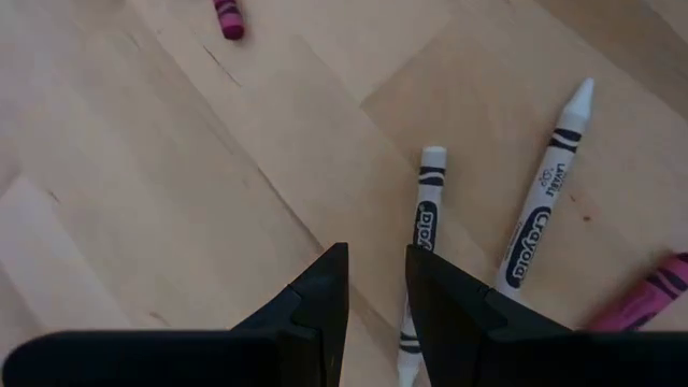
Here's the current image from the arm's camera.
Operator: is the crayon at pixel (x=543, y=194) more right than the gripper fingers
Robot: yep
